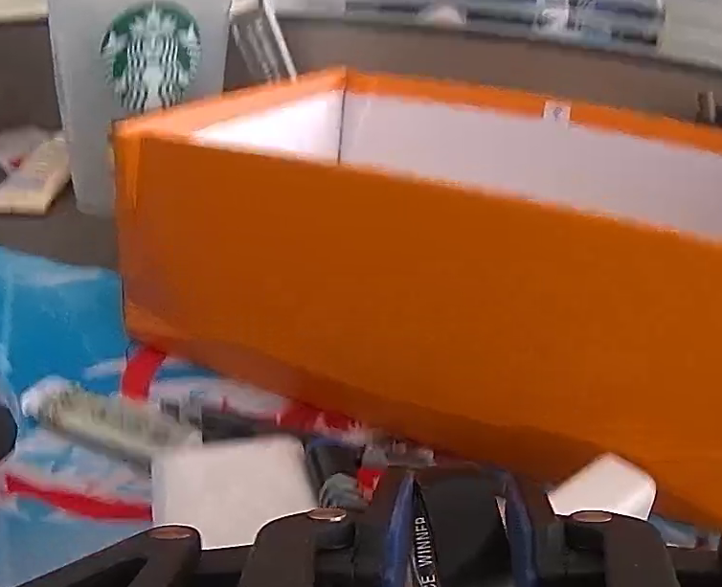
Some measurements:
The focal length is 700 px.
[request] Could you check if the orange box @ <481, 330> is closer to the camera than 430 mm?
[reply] yes
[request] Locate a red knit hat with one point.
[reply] red knit hat not visible
